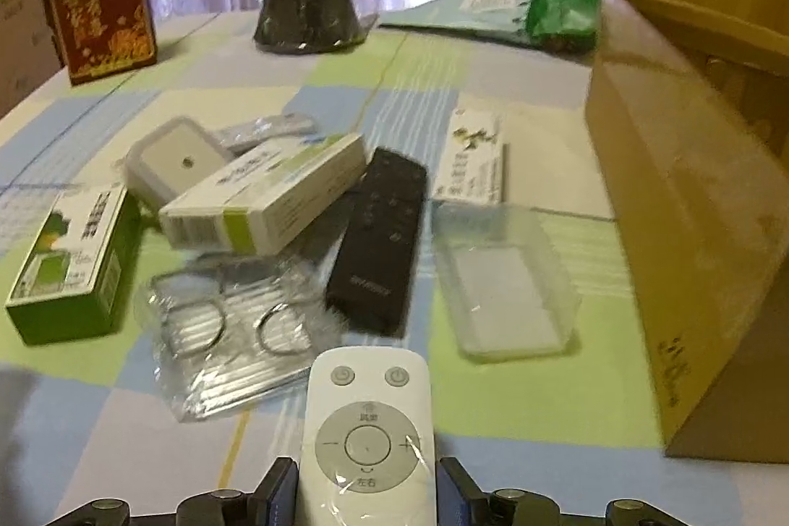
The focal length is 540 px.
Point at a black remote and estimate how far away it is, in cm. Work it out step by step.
Pixel: (370, 276)
Edge pixels: (346, 231), (416, 251)
Size in the image = √((416 - 346)² + (251 - 231)²) = 73 px
Real size ≈ 3.8 cm
Depth = focal length × real size / size in the image = 540 × 3.8 / 73 = 28.1 cm
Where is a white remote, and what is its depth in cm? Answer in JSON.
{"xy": [367, 501], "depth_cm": 13.5}
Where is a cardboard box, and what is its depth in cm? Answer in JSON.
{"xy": [780, 207], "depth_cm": 12.5}
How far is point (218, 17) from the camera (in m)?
0.640
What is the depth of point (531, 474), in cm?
20.6
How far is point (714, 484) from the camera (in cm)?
19.6
